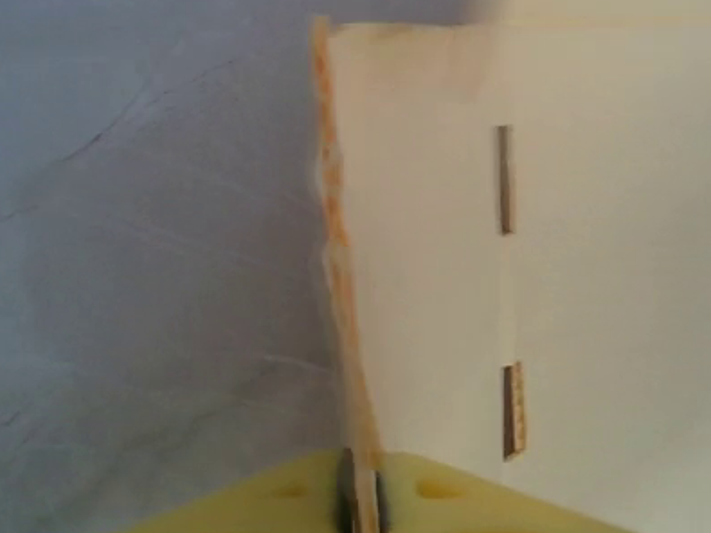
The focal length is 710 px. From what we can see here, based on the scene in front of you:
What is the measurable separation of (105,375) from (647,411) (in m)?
0.125

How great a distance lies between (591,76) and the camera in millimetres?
155

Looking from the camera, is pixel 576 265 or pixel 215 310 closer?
pixel 215 310

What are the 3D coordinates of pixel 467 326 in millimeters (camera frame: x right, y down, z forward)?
(21, 11, 136)

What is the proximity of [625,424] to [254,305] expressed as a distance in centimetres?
9.7

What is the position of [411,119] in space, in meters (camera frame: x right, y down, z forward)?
(0.010, -0.027, 0.129)

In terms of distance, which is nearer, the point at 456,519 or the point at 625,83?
the point at 456,519

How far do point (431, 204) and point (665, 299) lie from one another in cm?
7.5

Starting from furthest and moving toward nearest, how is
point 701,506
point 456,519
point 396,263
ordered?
point 701,506, point 396,263, point 456,519

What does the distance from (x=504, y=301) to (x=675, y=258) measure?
59mm

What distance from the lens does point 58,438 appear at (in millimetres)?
96

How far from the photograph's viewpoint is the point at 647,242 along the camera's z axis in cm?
16.6

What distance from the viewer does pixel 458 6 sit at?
137mm

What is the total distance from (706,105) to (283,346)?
0.133 m

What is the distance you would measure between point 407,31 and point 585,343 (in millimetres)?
77

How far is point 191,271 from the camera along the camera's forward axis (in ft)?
0.350

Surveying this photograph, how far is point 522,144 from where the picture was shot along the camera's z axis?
14.4 centimetres

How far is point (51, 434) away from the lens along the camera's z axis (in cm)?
9.6

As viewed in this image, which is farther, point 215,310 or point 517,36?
point 517,36

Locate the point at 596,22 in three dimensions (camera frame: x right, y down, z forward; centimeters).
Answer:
(5.5, -5.6, 15.8)

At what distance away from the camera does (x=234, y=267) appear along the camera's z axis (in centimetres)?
11.1

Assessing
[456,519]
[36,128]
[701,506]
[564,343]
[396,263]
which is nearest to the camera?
[456,519]

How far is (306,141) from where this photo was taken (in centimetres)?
11.8
